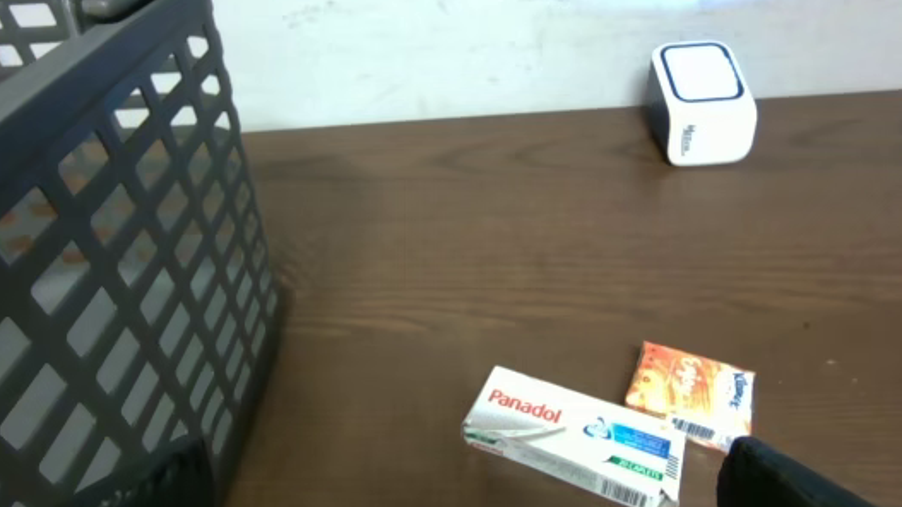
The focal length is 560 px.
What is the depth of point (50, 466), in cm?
18.4
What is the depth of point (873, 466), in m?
0.34
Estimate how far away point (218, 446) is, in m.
0.31
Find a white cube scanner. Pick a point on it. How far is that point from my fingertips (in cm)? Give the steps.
Where the fingertips would meet: pixel (459, 466), depth: about 9.5 cm
White cube scanner: pixel (697, 100), depth: about 54.1 cm
Forward = object depth - fingertip depth = 54.1 - 9.5 = 44.6 cm
Right of the fingertips: about 22.8 cm
Down from the fingertips: about -19.9 cm
Total distance = sqrt(forward^2 + right^2 + down^2) = sqrt(44.6^2 + 22.8^2 + (-19.9)^2) = 53.9 cm
